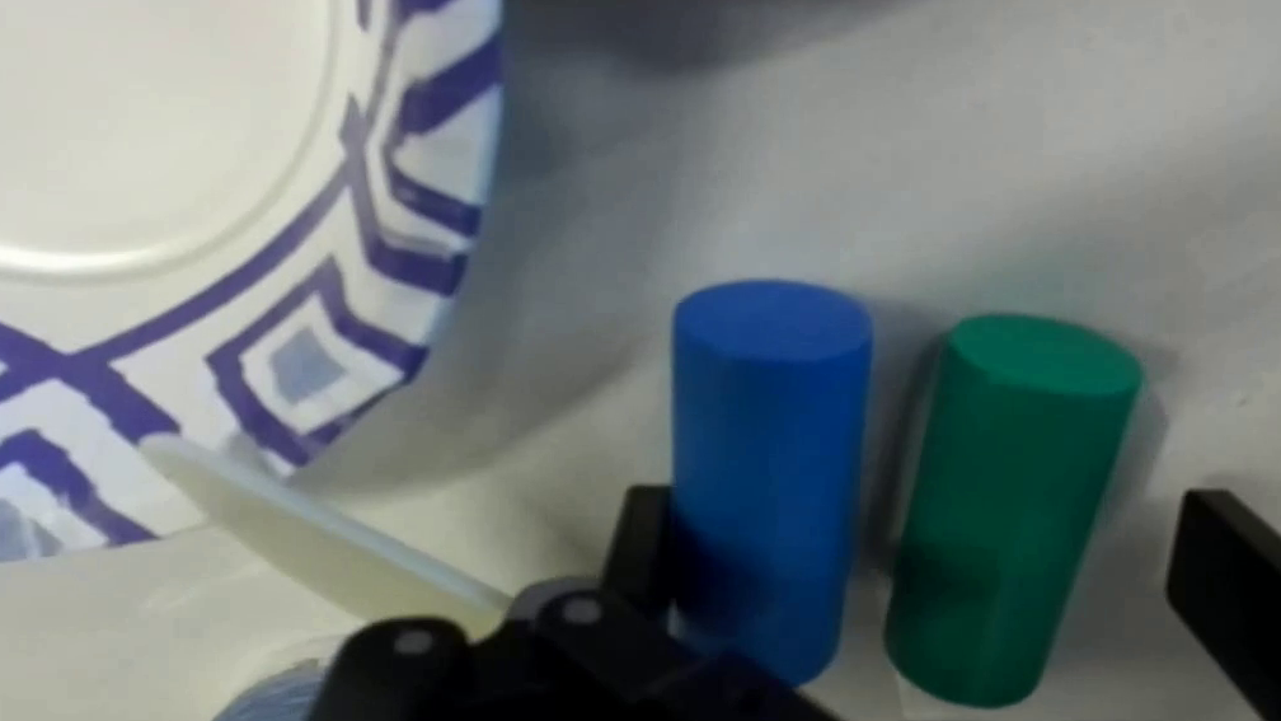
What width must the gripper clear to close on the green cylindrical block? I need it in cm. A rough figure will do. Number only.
3
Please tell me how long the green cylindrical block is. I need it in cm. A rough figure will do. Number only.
7
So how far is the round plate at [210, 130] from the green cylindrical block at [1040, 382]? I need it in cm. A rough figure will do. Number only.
13
